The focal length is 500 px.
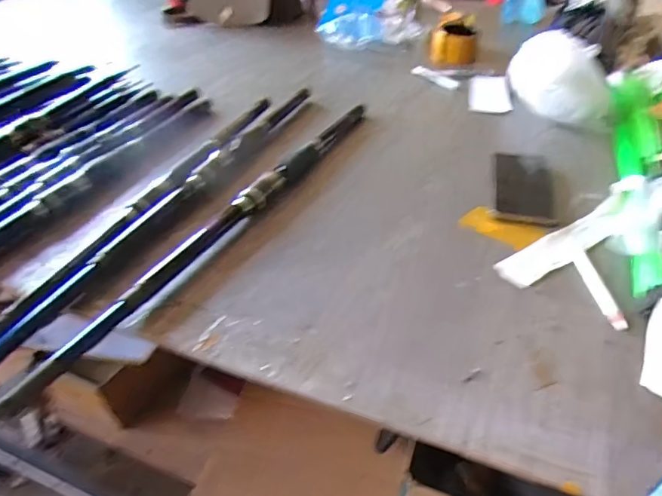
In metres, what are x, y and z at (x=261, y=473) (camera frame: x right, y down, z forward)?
(-0.139, 0.459, 1.031)

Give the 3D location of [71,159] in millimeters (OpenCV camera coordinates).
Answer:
(-335, -115, 675)

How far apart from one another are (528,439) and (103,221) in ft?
1.574

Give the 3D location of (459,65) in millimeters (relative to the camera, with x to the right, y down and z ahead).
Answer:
(272, -386, 1045)

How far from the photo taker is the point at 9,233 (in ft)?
1.824

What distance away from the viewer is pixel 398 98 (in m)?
0.909

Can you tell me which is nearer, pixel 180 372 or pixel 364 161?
pixel 364 161

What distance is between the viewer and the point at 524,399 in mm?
370

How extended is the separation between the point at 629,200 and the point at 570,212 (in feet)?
0.216

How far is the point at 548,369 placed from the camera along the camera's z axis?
38.9 centimetres

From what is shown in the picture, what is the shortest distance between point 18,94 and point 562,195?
852mm

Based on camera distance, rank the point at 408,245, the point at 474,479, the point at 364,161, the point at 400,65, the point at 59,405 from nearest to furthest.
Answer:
the point at 408,245, the point at 364,161, the point at 474,479, the point at 400,65, the point at 59,405

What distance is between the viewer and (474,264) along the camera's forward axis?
49.8 cm

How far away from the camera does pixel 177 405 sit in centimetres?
111.8

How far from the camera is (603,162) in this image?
26.21 inches

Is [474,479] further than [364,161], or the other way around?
[474,479]

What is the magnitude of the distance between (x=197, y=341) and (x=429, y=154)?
0.441 m

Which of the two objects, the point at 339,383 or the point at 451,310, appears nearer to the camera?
the point at 339,383

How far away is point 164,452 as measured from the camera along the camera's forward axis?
1.107m

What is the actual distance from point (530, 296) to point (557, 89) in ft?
1.395

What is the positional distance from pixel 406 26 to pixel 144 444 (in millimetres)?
1061

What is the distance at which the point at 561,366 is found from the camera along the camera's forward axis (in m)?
0.391

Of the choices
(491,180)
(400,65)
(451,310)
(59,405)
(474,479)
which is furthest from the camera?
(59,405)
